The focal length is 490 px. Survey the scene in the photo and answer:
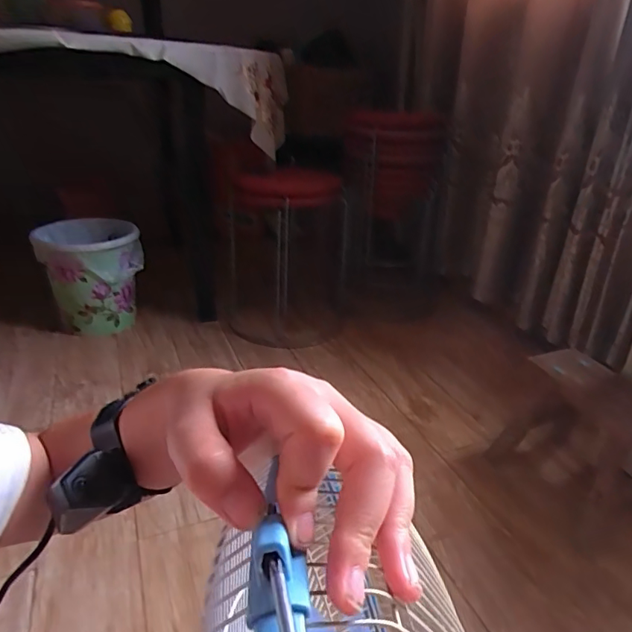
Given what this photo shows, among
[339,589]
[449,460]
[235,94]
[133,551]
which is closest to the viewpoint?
[339,589]

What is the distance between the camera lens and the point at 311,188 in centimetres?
126.7

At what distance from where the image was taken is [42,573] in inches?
29.61

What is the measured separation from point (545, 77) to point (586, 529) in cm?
109.8

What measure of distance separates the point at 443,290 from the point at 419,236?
0.223m

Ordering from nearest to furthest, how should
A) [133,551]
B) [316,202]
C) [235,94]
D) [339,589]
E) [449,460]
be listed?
1. [339,589]
2. [133,551]
3. [449,460]
4. [235,94]
5. [316,202]

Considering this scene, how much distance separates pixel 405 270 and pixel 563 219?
0.440m

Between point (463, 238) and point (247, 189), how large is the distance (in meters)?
0.714

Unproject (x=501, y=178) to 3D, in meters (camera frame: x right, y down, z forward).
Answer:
(0.515, -0.382, 1.367)

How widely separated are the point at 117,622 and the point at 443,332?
3.485ft

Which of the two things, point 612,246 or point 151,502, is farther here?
point 612,246

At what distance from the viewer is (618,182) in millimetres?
1044

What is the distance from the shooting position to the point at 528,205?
1391 millimetres

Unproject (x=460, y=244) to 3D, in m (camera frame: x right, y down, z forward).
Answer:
(0.462, -0.227, 1.569)

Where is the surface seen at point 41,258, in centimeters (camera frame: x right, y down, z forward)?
(-71.8, -15.1, 128.6)

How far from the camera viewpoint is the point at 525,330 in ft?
4.711

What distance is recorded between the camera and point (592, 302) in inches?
45.41

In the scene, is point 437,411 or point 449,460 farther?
point 437,411

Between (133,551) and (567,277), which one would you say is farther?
(567,277)

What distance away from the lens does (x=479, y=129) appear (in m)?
1.557

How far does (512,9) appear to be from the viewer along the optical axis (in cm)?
142.3

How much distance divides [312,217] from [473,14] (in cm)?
92.1

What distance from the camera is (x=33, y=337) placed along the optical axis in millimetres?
1361
